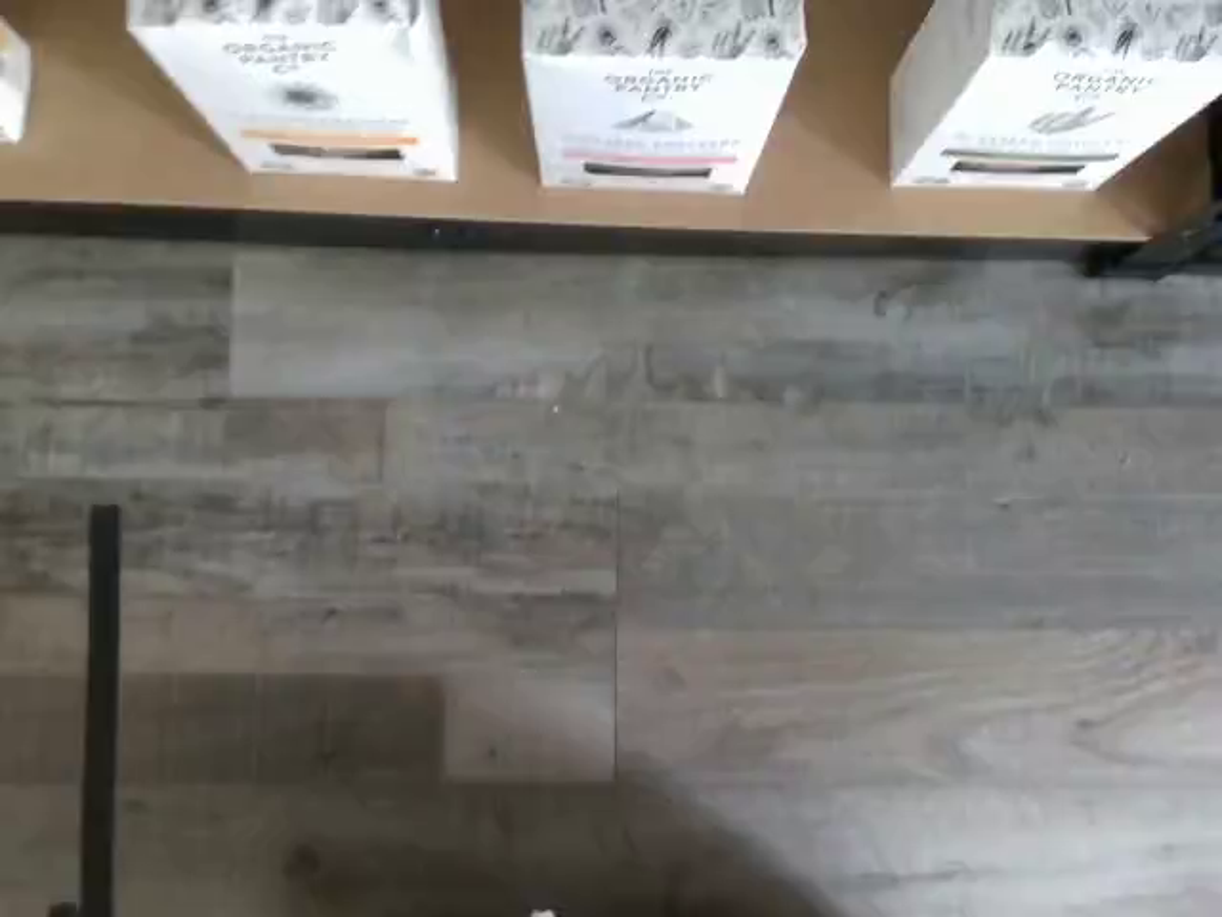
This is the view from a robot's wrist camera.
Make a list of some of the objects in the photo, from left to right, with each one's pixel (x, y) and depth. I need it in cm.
black strip: [96, 220], 71.5 cm
black strip: [104, 608], 71.7 cm
brown wooden shelf: [105, 127], 66.7 cm
white food box: [294, 86], 55.0 cm
white food box: [625, 94], 53.2 cm
white food box: [1054, 94], 54.0 cm

